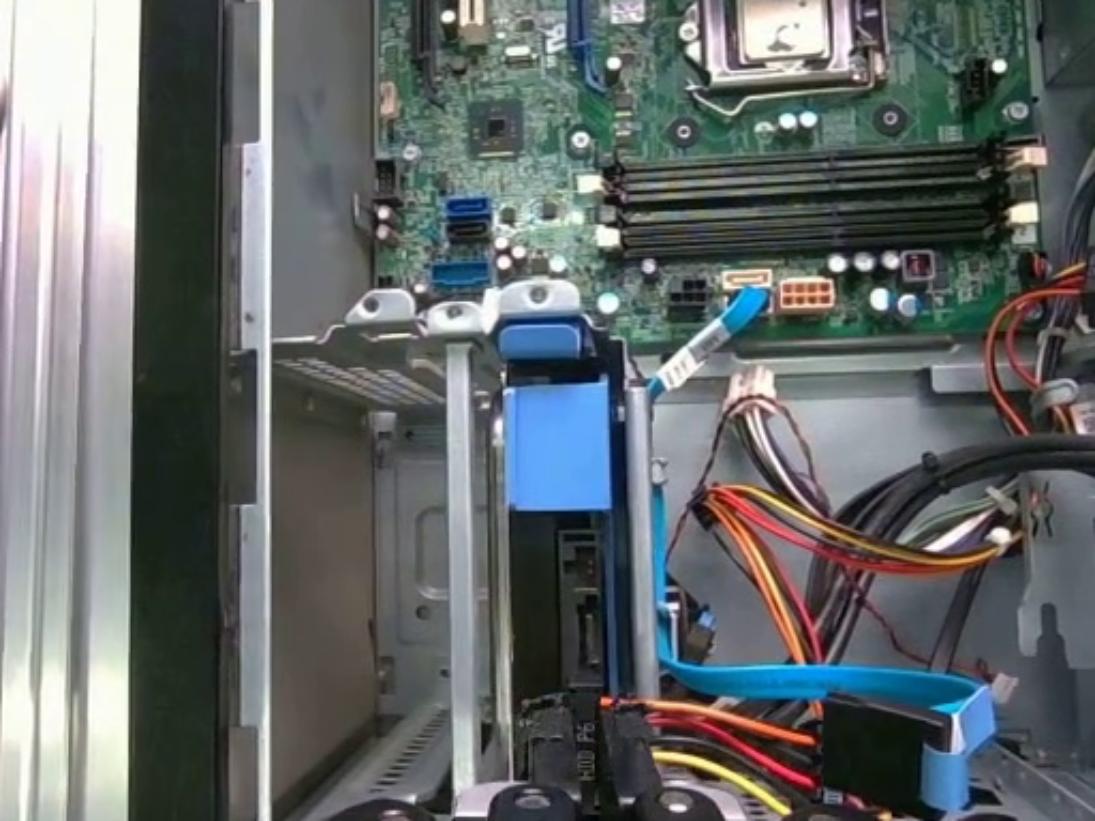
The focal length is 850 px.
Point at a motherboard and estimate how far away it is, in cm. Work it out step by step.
Location: (666, 103)
Opposite edges: (379, 125), (1034, 125)
Size in pixels = 1034 - 379 = 655 px
Real size ≈ 24.8 cm
Distance = focal length · real size / size in pixels = 850 · 24.8 / 655 = 32.2 cm
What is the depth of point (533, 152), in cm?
33.2
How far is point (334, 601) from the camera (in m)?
0.283
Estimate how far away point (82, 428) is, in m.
0.364
